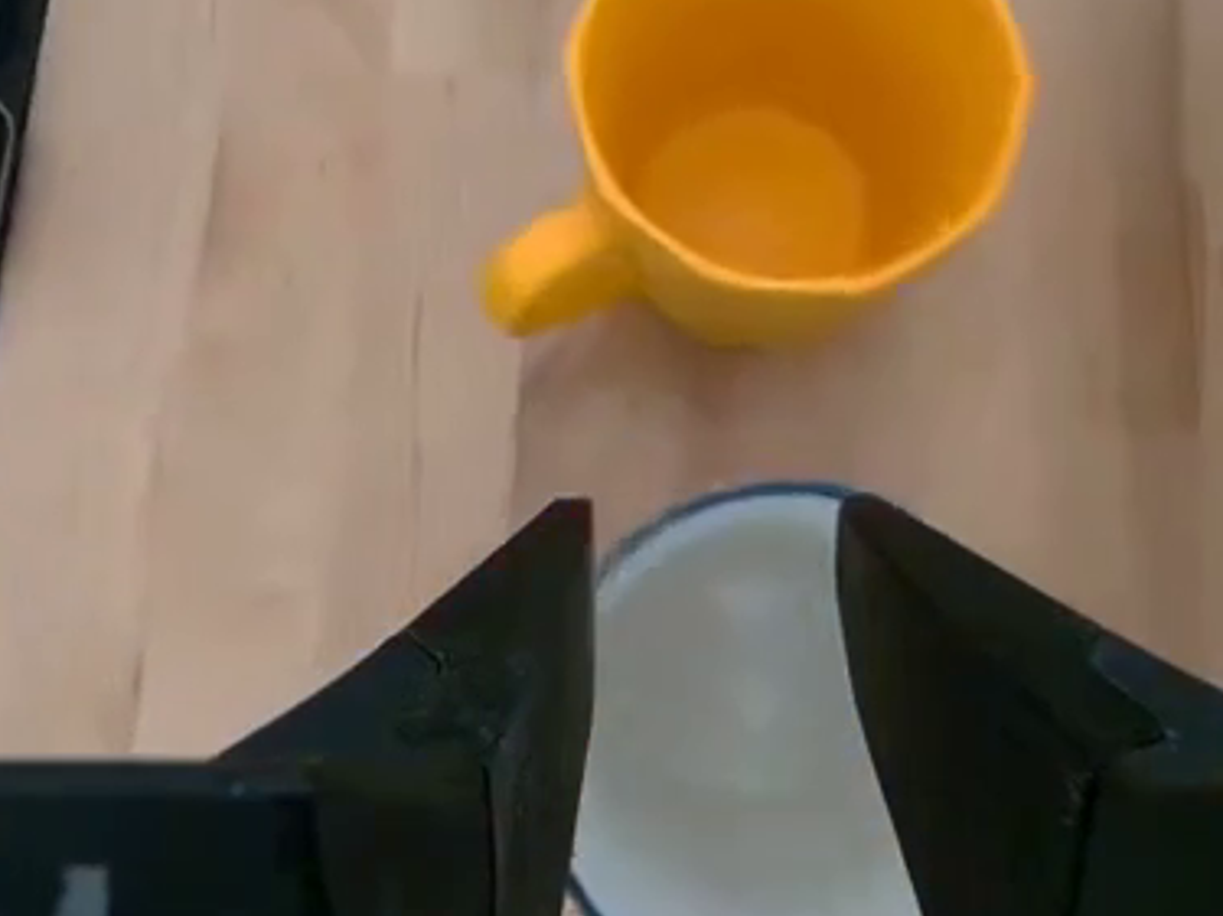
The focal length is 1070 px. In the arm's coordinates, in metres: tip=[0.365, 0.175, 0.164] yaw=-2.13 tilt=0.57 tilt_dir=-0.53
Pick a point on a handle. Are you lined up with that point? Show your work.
Handle: pixel (559, 272)
Going straight down, the gripper lands at: (702, 550)
Error right in the image ≈ -0.027 m
Error up in the image ≈ 0.056 m
Image right, in the arm's axes = (cos(yaw), sin(yaw)) = (cos(-2.13), sin(-2.13)) = (-0.531, -0.848)
Image up, in the arm's axes = (-sin(yaw), cos(yaw)) = (0.848, -0.531)
Move = error right × image right + error up × image up = -0.027 × (-0.531, -0.848) + 0.056 × (0.848, -0.531) = (0.062, -0.007) m
Goal = tip + move = (0.365, 0.175) + (0.062, -0.007) = (0.427, 0.168) m
Length of the move = √(0.062² + (-0.007)²) = 0.062 m
Lined up (within 0.02 m)? 0.062 ≥ 0.02, so no
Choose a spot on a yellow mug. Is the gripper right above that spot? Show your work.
Yellow mug: pixel (800, 83)
Going straight down, the gripper lands at: (702, 550)
Error right in the image ≈ 0.032 m
Error up in the image ≈ 0.126 m
Image right, in the arm's axes = (cos(yaw), sin(yaw)) = (cos(-2.13), sin(-2.13)) = (-0.531, -0.848)
Image up, in the arm's axes = (-sin(yaw), cos(yaw)) = (0.848, -0.531)
Move = error right × image right + error up × image up = 0.032 × (-0.531, -0.848) + 0.126 × (0.848, -0.531) = (0.090, -0.094) m
Goal = tip + move = (0.365, 0.175) + (0.090, -0.094) = (0.455, 0.081) m
Length of the move = √(0.090² + (-0.094)²) = 0.130 m
Lined up (within 0.02 m)? 0.130 ≥ 0.02, so no
